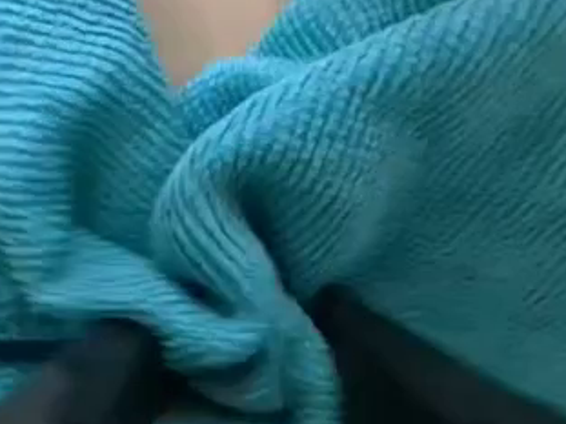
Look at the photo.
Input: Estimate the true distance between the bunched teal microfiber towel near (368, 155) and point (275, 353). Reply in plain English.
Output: 34 millimeters
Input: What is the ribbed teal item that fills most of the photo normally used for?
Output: Wiping or drying things
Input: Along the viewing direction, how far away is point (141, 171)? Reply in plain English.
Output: It's about 96 millimeters away.
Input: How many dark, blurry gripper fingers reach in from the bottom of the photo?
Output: There are two dark gripper fingers.
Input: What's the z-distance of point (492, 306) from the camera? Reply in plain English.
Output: Close to 113 millimeters.
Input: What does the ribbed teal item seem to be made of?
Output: Soft fabric, likely microfiber
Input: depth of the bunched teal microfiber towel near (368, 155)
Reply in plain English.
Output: 94 millimeters from the camera.
